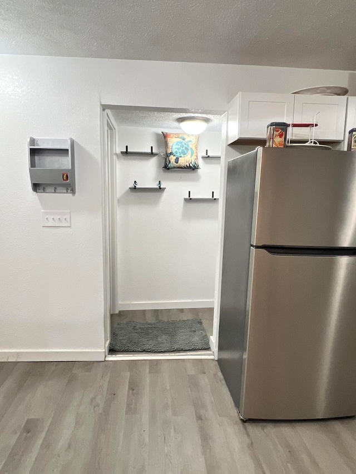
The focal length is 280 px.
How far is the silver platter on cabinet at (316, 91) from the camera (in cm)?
187.4
